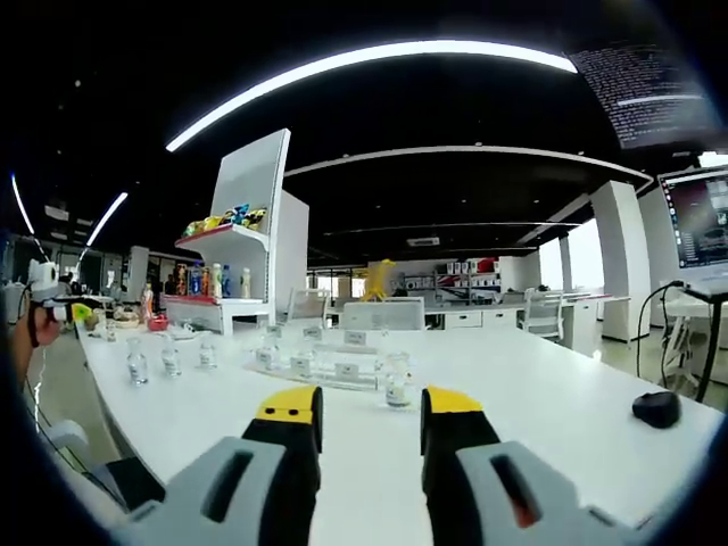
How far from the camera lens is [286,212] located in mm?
3450

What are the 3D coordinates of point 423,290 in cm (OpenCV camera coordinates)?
(125.6, 41.8, 582.6)

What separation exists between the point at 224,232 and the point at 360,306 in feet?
2.81

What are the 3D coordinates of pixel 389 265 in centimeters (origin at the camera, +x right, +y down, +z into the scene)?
(20.0, -9.6, 284.9)

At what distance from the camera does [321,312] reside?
2.38m

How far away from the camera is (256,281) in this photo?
4.207 ft

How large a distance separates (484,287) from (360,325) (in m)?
4.95

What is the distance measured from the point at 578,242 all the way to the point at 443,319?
427.2 centimetres

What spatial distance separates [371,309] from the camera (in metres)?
1.36

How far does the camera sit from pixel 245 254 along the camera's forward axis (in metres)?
1.32

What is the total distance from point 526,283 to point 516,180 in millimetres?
3129

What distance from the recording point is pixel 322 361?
1.573 feet

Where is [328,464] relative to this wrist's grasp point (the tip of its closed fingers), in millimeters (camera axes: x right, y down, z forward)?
(-60, 154, 70)

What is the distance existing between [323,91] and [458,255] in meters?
4.89

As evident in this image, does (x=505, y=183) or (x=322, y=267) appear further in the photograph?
(x=322, y=267)

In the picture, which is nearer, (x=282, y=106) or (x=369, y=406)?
(x=369, y=406)

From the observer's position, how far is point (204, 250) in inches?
52.48

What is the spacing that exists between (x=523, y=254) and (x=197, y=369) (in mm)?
6543

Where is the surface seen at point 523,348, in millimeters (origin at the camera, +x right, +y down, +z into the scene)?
(485, 241, 634)

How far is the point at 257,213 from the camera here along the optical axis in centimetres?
127.6

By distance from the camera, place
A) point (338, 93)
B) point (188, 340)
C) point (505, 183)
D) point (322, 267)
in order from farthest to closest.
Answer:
point (322, 267), point (505, 183), point (338, 93), point (188, 340)

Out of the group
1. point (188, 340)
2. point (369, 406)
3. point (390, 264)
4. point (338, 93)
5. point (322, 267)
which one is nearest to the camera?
point (369, 406)

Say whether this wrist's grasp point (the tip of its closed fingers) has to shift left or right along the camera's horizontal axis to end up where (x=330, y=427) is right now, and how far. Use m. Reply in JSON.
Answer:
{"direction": "left", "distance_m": 0.071}

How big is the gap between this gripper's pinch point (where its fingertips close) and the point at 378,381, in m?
0.36

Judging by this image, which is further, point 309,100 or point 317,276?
point 317,276

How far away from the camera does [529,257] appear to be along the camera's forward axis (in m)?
5.26

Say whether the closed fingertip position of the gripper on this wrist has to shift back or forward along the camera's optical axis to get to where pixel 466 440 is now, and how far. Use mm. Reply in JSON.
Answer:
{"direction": "back", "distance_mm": 66}
